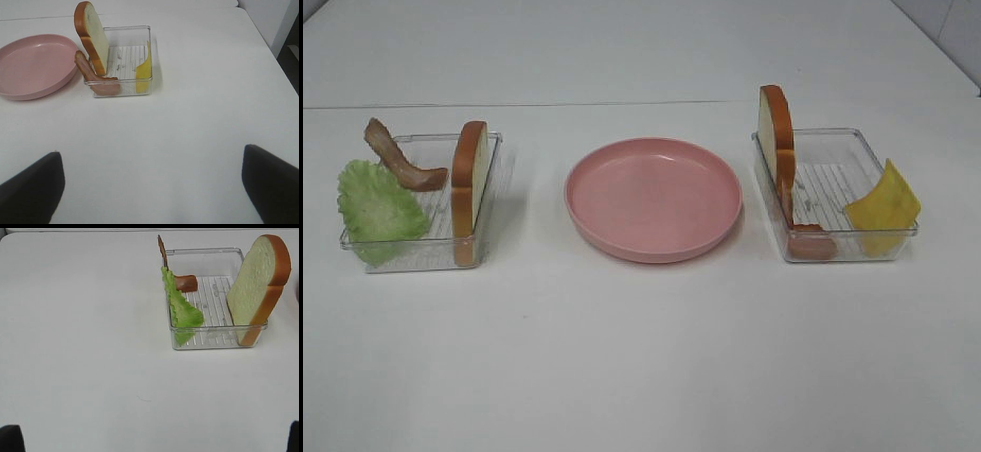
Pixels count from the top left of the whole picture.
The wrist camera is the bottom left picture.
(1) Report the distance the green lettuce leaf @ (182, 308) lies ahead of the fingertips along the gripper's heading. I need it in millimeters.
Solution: Roughly 396 mm.
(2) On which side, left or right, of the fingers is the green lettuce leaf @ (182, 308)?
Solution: Right, that's it.
